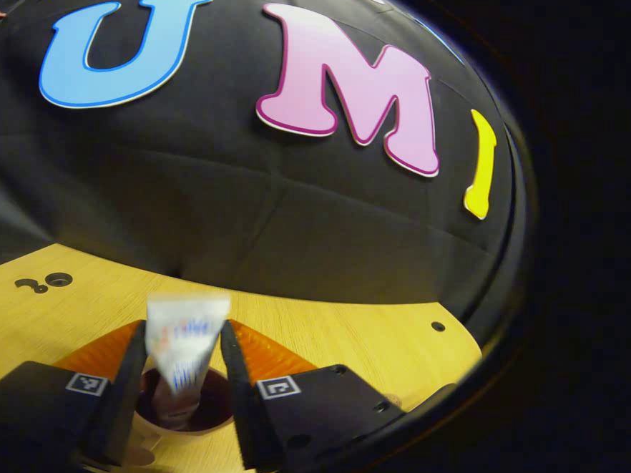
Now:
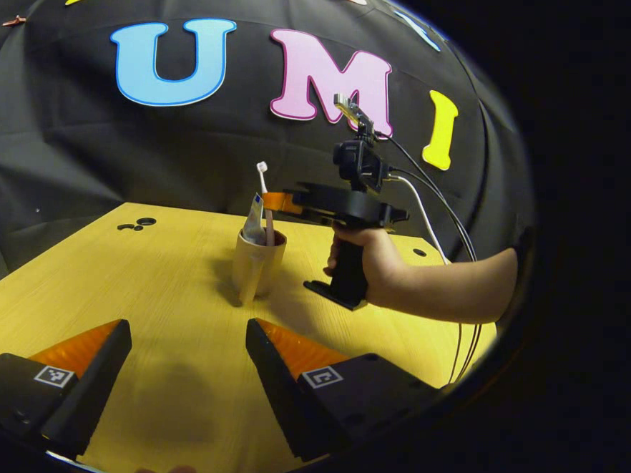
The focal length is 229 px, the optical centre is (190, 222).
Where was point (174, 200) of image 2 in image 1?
[112, 250]
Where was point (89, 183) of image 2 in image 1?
[8, 211]
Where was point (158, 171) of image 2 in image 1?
[83, 207]
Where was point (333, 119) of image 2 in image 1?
[362, 138]
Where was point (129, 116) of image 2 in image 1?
[53, 127]
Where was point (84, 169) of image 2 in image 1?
[5, 194]
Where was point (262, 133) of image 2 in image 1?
[242, 158]
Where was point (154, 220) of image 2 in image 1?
[70, 279]
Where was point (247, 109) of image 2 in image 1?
[220, 115]
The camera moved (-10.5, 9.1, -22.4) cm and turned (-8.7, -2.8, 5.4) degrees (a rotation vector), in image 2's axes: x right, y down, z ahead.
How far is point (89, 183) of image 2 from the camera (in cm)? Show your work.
Same point in image 1: (8, 211)
Lens distortion: too large to triangulate
Depth ≈ 67.8 cm
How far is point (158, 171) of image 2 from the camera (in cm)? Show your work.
Same point in image 1: (83, 207)
Lens distortion: too large to triangulate
Depth ≈ 64.4 cm
